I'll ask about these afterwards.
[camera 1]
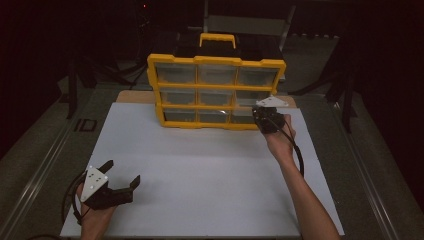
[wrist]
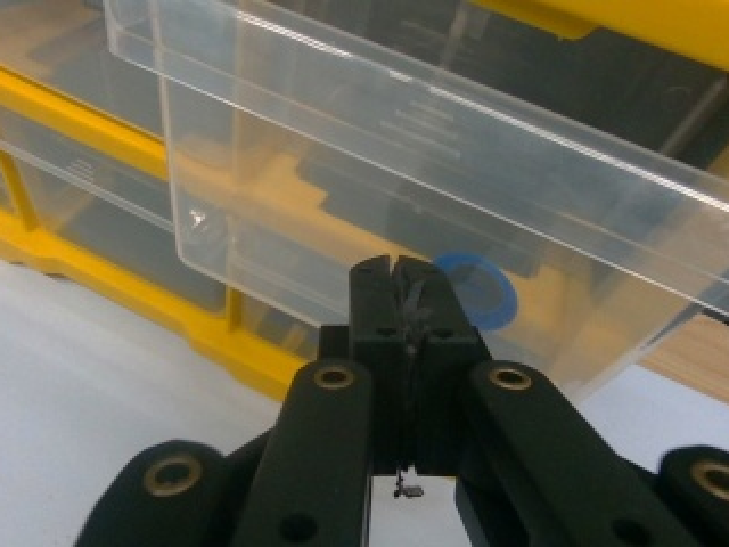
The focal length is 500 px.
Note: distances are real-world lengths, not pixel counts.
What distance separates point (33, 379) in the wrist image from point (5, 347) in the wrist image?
0.024 m
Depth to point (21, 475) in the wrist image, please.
0.204 m
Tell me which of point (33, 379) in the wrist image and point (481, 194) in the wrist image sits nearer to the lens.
point (481, 194) in the wrist image
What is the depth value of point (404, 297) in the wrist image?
0.100 m
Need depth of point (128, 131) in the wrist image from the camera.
0.175 m
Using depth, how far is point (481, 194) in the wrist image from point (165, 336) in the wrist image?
0.208 m
